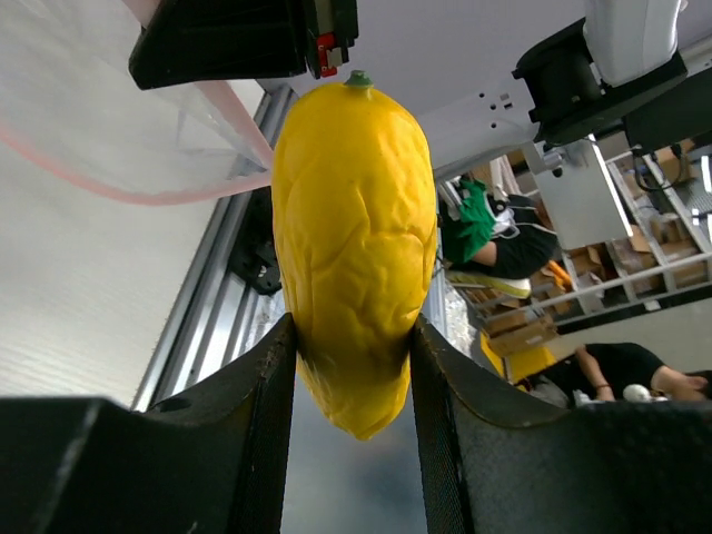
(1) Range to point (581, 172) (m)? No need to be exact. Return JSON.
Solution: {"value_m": 1.01}
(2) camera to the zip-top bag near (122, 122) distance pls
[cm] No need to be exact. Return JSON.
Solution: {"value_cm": 43}
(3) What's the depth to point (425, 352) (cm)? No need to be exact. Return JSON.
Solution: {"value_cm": 11}
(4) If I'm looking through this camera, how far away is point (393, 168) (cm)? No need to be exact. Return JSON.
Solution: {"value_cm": 10}
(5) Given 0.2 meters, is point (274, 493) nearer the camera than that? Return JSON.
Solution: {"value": true}
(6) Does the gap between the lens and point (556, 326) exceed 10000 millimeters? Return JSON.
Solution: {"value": false}
